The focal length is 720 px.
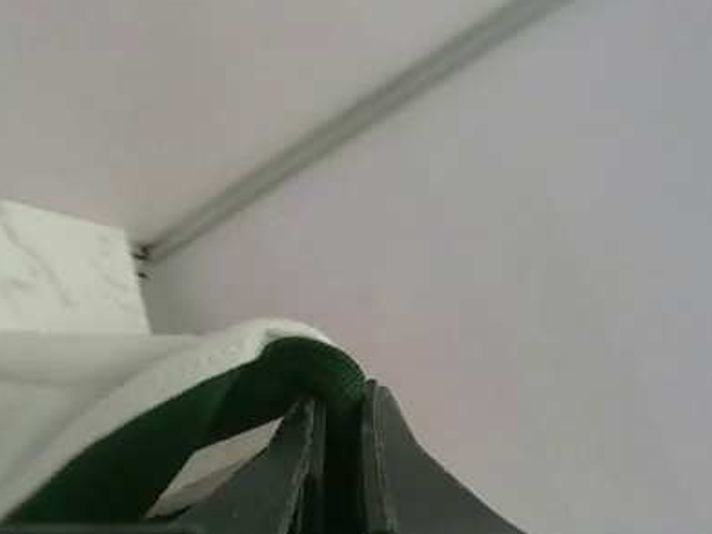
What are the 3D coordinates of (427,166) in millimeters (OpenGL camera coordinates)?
(85, 119, -867)

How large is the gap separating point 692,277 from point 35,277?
2.355ft

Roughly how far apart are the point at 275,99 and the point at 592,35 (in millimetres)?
361

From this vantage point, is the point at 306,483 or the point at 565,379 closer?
the point at 306,483

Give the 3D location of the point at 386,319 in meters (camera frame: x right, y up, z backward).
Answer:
(0.037, -0.064, -0.858)

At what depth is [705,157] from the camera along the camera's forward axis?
719mm

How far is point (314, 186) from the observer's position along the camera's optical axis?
94.2 cm

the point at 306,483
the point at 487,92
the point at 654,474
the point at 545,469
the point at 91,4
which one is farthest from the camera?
the point at 487,92

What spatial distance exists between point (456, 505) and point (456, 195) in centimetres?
77.2

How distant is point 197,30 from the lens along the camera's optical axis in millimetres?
708

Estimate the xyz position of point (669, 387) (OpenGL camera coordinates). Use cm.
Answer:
(30.9, -11.9, -69.6)

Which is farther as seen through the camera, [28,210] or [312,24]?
[28,210]

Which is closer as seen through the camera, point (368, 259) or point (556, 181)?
point (556, 181)

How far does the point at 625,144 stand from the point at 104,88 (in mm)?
543

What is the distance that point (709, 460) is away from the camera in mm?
667

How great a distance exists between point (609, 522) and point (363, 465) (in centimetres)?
68.6

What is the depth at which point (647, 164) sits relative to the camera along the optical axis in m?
0.745

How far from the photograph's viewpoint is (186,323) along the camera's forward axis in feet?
3.304

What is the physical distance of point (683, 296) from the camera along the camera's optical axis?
0.705m

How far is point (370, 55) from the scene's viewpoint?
0.832 meters

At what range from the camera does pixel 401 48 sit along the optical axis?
0.839 m

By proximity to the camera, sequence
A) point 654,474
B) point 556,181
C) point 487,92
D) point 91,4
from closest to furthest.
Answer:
point 91,4, point 654,474, point 556,181, point 487,92

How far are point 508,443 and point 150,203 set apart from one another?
557 millimetres
